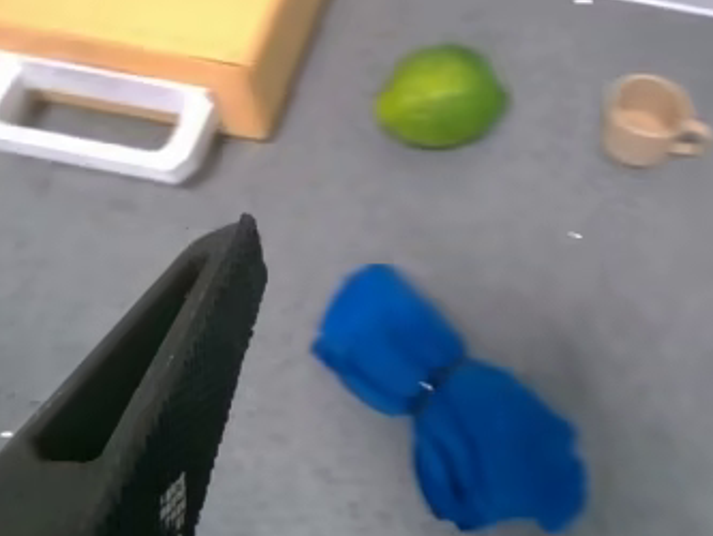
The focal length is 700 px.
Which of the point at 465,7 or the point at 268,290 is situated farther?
the point at 465,7

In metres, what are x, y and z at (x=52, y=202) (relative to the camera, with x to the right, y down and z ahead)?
(-0.196, -0.042, 0.488)

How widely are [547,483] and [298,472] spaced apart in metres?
0.14

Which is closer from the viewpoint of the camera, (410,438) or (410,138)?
(410,438)

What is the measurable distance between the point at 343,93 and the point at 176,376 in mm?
447

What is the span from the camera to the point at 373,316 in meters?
0.37

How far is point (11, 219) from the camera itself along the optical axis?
1.588 ft

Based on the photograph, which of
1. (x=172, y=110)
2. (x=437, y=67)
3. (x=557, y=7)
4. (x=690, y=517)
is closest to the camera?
(x=690, y=517)

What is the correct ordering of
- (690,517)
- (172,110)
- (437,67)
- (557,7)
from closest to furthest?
1. (690,517)
2. (437,67)
3. (172,110)
4. (557,7)

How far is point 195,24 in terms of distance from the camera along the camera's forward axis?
447 millimetres

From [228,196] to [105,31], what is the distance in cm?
12.0

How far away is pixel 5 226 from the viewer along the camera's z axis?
482 millimetres

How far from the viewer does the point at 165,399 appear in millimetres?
84

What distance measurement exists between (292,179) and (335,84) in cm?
8.6

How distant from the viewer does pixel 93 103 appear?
0.50 metres

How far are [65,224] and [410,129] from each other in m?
0.23

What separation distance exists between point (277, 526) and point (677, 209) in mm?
319

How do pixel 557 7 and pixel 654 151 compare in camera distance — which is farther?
pixel 557 7

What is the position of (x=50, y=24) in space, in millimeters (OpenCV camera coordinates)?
(-182, -146, 451)

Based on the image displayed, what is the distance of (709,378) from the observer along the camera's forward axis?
388mm

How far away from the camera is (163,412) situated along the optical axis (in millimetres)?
83

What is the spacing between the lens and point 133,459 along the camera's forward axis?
7.6 centimetres

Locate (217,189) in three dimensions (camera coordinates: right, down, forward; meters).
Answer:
(-0.090, -0.052, 0.482)
